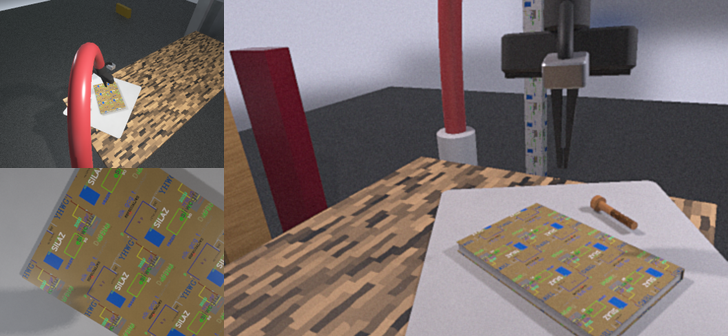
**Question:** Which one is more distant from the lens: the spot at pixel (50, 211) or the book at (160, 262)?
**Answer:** spot at pixel (50, 211)

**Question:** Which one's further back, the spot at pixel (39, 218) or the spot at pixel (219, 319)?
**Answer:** spot at pixel (39, 218)

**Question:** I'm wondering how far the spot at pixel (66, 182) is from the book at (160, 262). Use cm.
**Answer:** 11.5

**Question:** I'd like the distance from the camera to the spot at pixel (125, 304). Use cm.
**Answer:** 20.6

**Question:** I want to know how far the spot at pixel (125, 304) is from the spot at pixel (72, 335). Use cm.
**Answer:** 7.0

